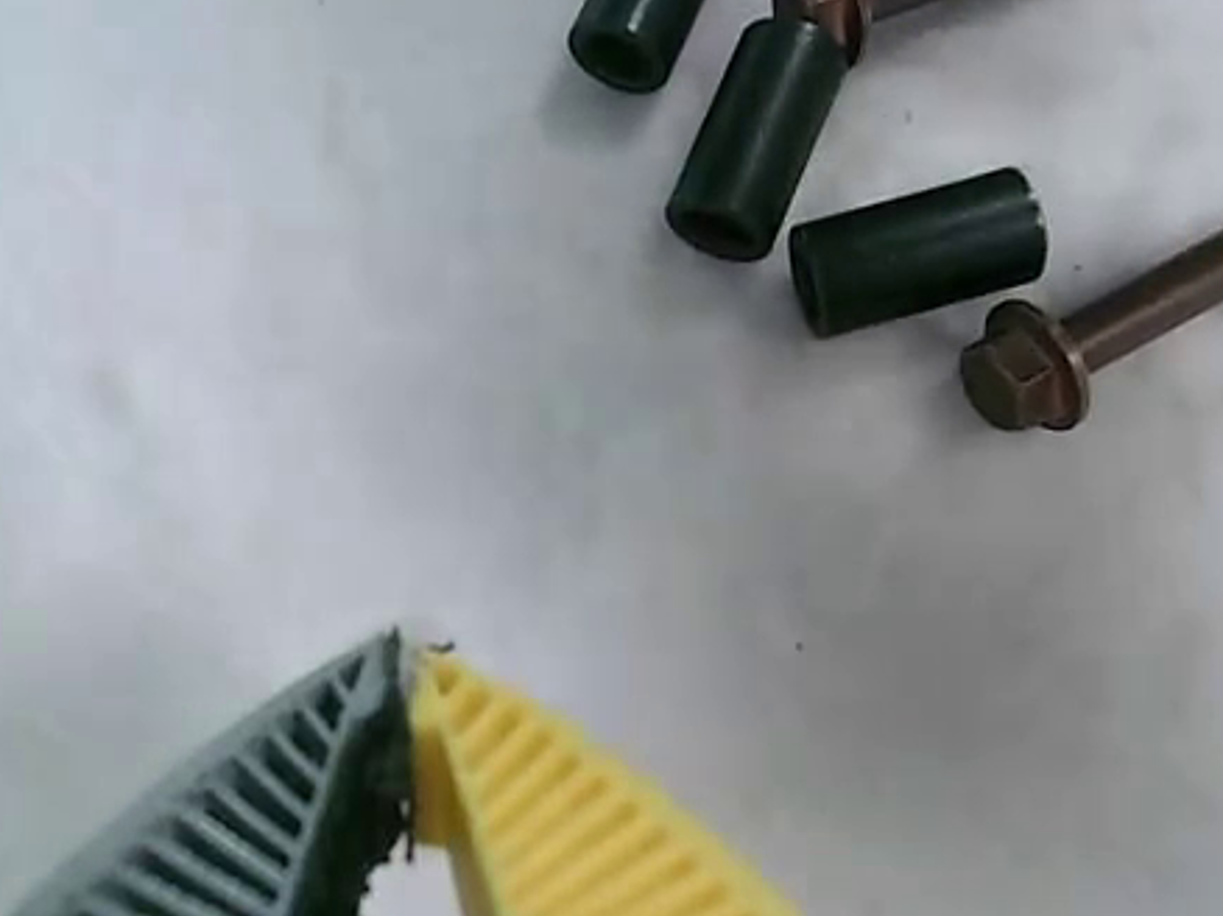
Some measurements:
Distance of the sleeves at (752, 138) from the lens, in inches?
7.0 inches

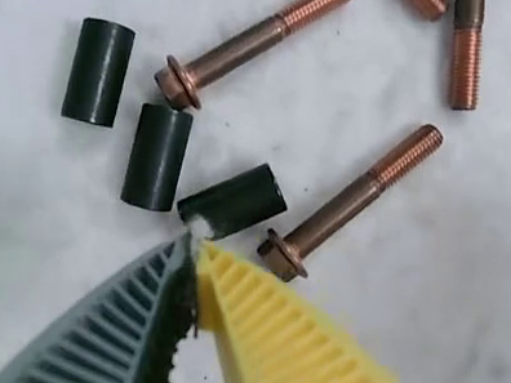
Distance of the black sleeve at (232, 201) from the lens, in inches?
6.9 inches

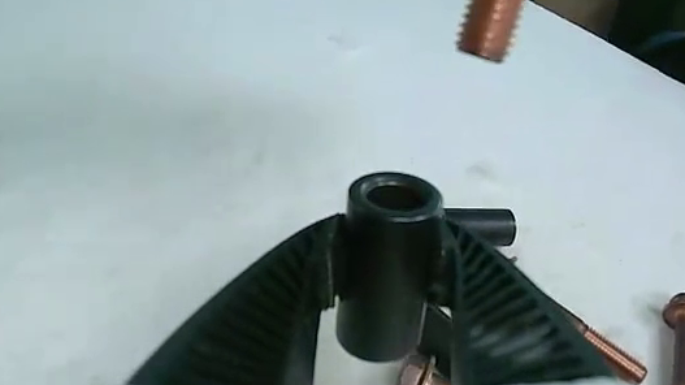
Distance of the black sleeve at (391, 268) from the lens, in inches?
4.4 inches

